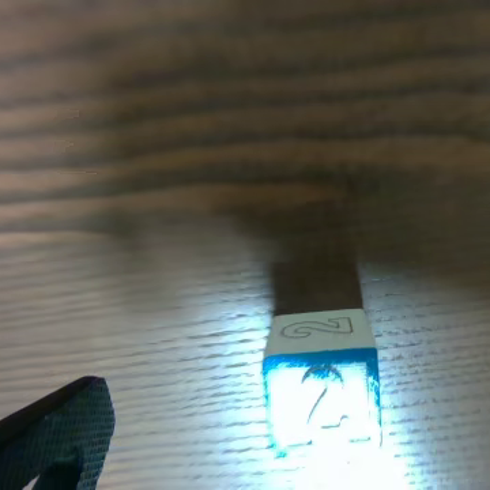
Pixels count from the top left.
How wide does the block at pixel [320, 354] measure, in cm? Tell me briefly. To grasp the block at pixel [320, 354], the gripper must open about 2.9cm.
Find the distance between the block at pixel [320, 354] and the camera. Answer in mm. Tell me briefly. The distance from the camera to the block at pixel [320, 354] is 111mm.
